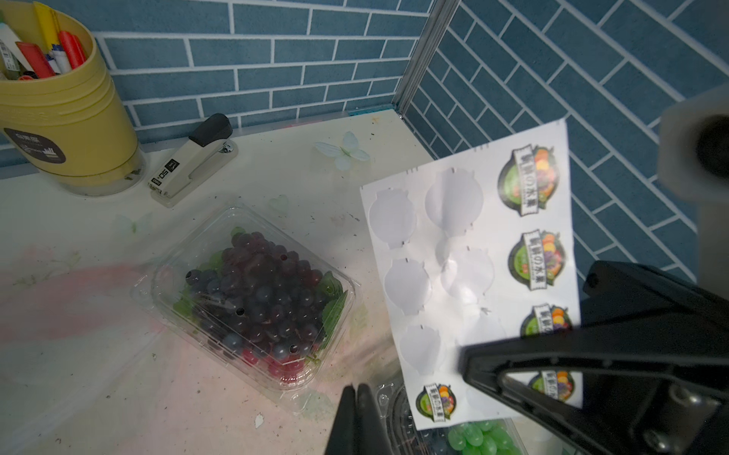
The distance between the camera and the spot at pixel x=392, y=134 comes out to 61.4 cm.
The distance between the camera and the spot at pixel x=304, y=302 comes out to 28.2 cm.
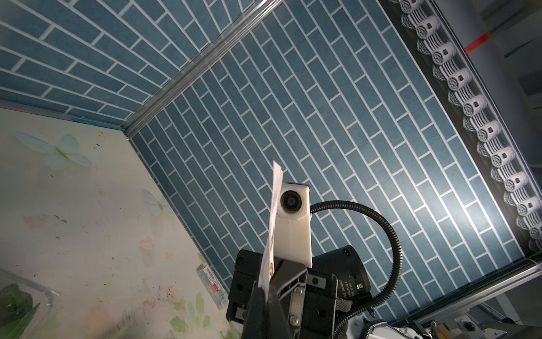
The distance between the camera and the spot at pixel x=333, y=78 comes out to 57.2 cm.
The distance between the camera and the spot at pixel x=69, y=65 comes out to 38.7 cm.
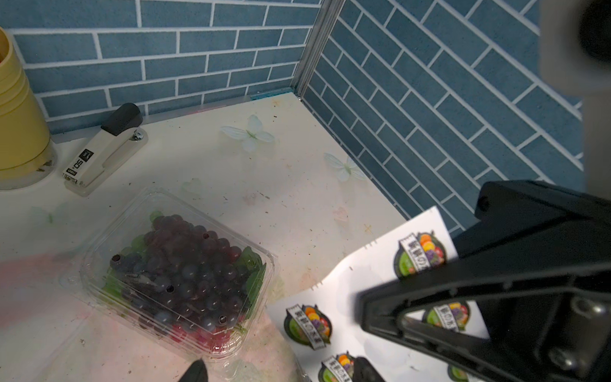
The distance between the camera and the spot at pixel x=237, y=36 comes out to 51.4 cm.
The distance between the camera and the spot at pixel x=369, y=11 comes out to 60.0 cm.
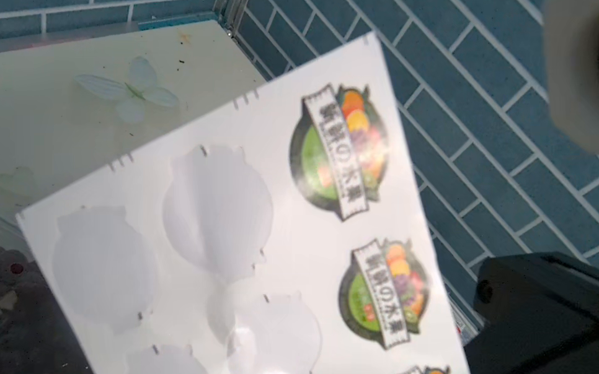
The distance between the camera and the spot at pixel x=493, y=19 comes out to 52.9 cm.
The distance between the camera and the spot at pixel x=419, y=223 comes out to 8.9 cm.
